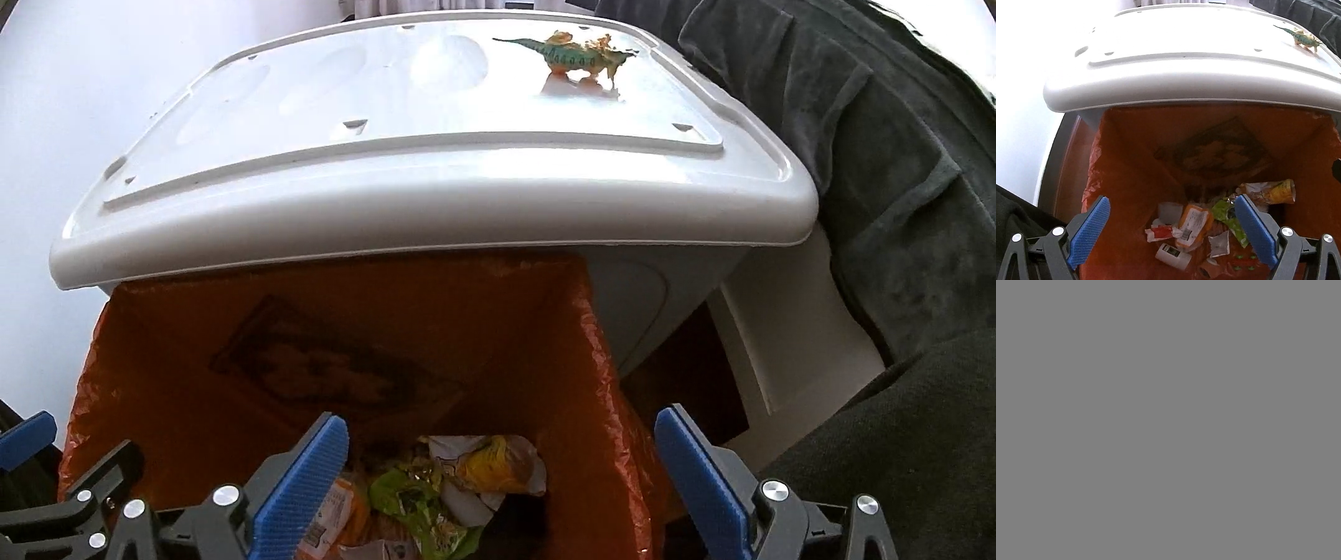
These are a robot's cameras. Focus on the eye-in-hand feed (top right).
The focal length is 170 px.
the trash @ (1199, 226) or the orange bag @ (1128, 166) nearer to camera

Checking the trash @ (1199, 226) against the orange bag @ (1128, 166), the one with less depth is the orange bag.

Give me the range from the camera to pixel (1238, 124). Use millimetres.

Measured from the camera, pixel (1238, 124) is 212 millimetres away.

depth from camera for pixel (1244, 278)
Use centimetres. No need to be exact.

The depth of pixel (1244, 278) is 26 centimetres.

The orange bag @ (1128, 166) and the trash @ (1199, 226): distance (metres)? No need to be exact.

A straight line from the orange bag @ (1128, 166) to the trash @ (1199, 226) would be 0.23 metres long.

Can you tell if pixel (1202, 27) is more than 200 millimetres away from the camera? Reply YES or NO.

YES

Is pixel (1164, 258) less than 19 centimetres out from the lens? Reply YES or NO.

NO

